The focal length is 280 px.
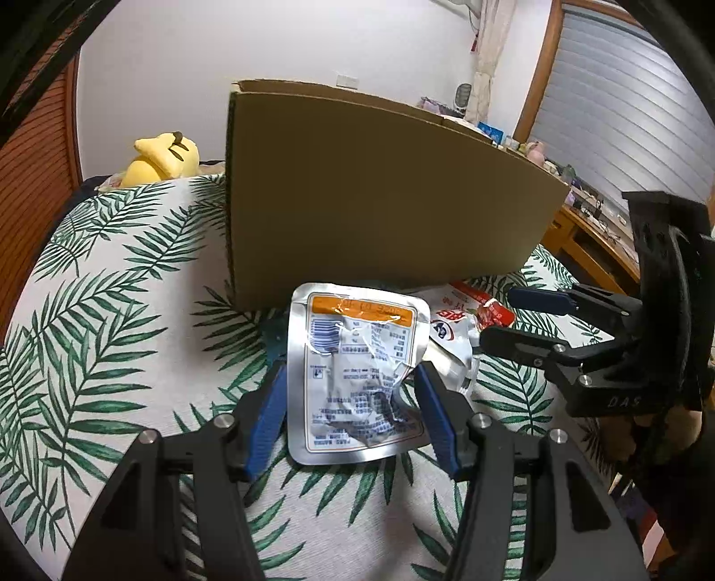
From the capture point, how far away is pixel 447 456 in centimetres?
7.0

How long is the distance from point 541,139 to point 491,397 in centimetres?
207.2

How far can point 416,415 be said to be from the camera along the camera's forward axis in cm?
11.5

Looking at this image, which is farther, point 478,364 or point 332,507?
point 478,364

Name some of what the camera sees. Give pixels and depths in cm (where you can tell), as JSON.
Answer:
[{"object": "yellow plush toy", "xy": [163, 156], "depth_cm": 55.4}, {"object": "leaf-print cloth", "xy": [111, 313]}, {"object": "box", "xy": [375, 196], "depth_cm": 13.4}, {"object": "orange band", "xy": [363, 310]}]

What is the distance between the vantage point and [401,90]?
1687 millimetres

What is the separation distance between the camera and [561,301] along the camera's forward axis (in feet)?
0.552

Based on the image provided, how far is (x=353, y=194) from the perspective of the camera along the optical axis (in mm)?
128

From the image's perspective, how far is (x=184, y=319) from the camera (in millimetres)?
143

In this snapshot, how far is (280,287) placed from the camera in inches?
6.20

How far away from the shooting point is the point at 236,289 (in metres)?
0.145

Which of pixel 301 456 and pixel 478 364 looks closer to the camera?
pixel 301 456

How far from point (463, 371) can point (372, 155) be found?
0.425ft

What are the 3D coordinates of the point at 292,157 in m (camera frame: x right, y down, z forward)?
(-0.026, -0.058, 0.102)

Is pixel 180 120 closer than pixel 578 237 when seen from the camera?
No

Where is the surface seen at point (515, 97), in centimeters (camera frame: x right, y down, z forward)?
(116.8, -146.3, 135.2)

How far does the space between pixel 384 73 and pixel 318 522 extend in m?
2.292

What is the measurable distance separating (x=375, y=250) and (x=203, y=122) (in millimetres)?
1889
